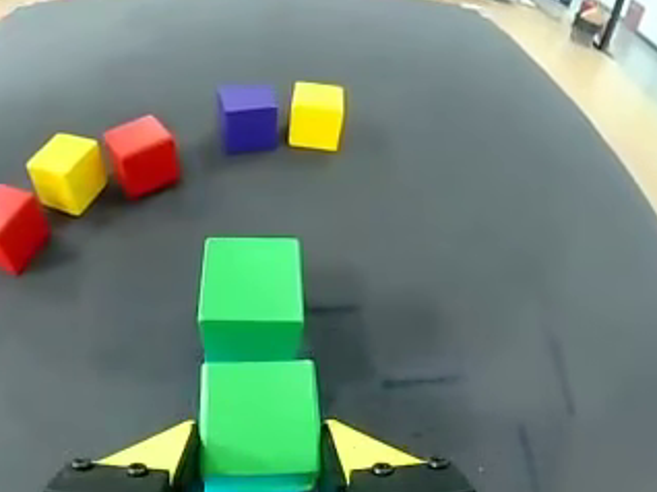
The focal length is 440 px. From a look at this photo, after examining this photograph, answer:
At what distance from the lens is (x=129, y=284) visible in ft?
0.605

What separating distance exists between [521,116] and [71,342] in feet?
1.212

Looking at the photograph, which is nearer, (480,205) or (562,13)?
(480,205)

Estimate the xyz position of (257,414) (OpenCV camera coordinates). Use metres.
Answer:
(-0.016, 0.040, 0.096)

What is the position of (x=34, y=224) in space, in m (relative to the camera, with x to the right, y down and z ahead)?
(-0.143, -0.013, 0.180)

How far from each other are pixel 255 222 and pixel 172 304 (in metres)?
0.062

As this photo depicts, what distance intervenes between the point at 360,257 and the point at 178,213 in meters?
0.095

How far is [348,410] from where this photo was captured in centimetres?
16.3

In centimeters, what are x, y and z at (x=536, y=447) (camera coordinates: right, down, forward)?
(9.3, 8.5, 16.1)

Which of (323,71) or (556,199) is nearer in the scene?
(556,199)

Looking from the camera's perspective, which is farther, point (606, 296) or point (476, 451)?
point (606, 296)

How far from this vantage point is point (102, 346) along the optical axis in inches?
6.38

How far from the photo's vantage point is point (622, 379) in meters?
0.189

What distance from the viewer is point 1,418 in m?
0.130

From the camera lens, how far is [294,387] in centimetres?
10.2

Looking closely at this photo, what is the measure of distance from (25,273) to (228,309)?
0.441 feet

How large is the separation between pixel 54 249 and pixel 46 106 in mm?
157

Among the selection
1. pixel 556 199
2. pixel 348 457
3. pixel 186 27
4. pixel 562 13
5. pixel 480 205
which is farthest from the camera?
pixel 562 13

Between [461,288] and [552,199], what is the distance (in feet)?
0.400

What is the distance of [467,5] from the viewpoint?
3.216 meters

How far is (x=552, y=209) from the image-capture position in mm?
268

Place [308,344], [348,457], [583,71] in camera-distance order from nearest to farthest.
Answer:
[348,457] < [308,344] < [583,71]

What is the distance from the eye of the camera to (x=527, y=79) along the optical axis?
40.9 centimetres
